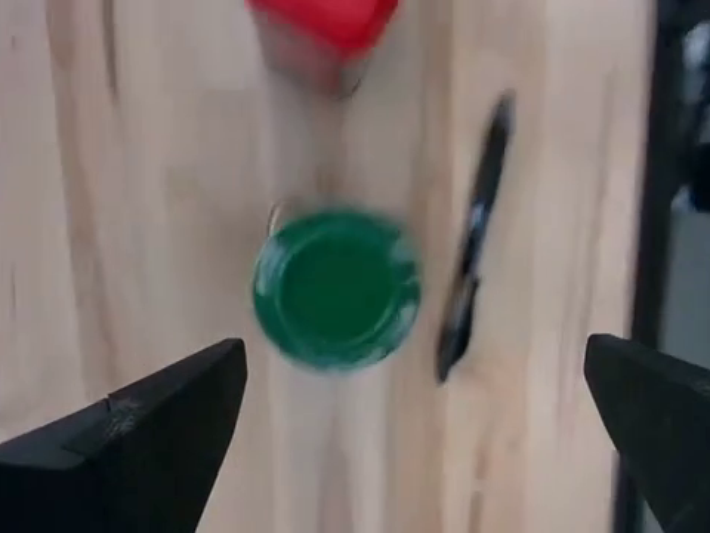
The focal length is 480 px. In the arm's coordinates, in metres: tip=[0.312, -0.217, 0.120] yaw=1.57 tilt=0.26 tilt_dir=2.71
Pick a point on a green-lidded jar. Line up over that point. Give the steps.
Green-lidded jar: at (336, 289)
Going straight down, the gripper lands at: (395, 333)
Offset right in the picture ~ -0.015 m
Offset up in the picture ~ 0.012 m
Picture right, in the arm's axes = (cos(yaw), sin(yaw)) = (cos(1.57), sin(1.57)) = (0.001, 1.000)
Picture up, in the arm's axes = (-sin(yaw), cos(yaw)) = (-1.000, 0.001)
Move = offset right * picture right + offset up * picture up = -0.015 * (0.001, 1.000) + 0.012 * (-1.000, 0.001) = (-0.012, -0.015) m
Goal = tip + move = (0.312, -0.217) + (-0.012, -0.015) = (0.300, -0.232) m
Distance to move = sqrt((-0.012)**2 + (-0.015)**2) = 0.019 m
Lined up before the move (within 0.02 m)? 0.019 < 0.02, so yes
